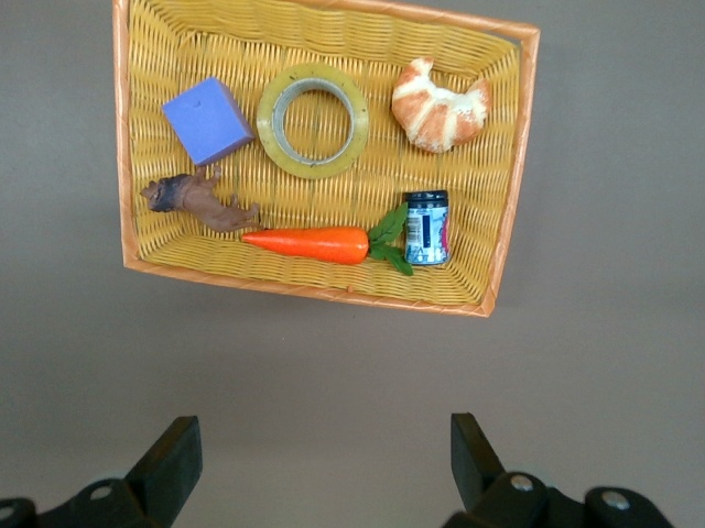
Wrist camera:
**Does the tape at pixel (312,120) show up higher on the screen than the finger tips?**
Yes

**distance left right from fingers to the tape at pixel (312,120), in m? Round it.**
left: 0.03

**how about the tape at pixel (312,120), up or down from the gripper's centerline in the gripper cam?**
up

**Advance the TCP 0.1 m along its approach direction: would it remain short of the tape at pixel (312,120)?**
Yes

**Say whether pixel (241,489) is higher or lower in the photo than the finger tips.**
Lower

